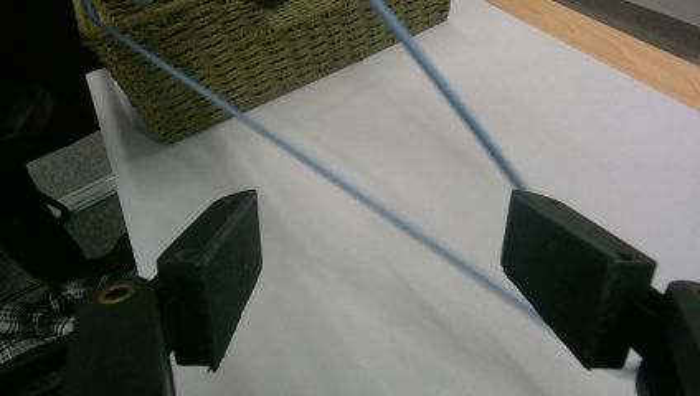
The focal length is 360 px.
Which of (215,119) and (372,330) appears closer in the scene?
(372,330)

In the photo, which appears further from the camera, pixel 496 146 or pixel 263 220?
pixel 496 146

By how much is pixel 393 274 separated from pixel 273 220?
0.11 meters

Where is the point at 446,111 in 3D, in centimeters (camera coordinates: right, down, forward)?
(9.9, -8.7, 36.3)

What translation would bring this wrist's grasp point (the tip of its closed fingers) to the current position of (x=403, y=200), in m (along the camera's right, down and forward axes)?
(0.038, -0.004, 0.196)

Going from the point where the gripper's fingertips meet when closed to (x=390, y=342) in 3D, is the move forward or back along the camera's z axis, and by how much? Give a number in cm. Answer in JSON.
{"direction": "forward", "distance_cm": 13.3}

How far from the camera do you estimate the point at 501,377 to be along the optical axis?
0.23m

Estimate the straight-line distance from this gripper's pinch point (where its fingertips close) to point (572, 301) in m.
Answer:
0.06

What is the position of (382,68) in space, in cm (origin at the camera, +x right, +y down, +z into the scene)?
(3.8, -14.8, 41.0)

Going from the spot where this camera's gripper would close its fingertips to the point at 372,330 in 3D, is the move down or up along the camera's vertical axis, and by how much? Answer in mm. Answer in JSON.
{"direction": "down", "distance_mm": 87}

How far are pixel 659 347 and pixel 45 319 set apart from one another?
17.52 inches

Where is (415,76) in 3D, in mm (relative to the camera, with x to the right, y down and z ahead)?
(73, -134, 398)

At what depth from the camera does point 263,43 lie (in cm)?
35.1

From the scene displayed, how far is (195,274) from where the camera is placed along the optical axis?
67 mm

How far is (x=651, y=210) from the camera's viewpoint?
280 millimetres

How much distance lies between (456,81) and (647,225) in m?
0.22

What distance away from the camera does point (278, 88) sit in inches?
15.33

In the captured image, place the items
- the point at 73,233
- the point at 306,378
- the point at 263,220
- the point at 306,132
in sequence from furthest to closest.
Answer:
the point at 73,233, the point at 306,132, the point at 263,220, the point at 306,378

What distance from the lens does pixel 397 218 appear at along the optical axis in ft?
0.98

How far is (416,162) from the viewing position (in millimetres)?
330

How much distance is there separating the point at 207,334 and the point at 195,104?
1.097 ft

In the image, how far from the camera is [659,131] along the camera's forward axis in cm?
32.3

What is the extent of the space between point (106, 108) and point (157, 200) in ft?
0.55

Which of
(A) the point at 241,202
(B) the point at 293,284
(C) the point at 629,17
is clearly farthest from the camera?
(C) the point at 629,17

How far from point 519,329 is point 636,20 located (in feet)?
6.11

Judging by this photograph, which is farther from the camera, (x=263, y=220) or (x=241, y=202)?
(x=263, y=220)

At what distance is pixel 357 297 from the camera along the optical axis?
265 millimetres
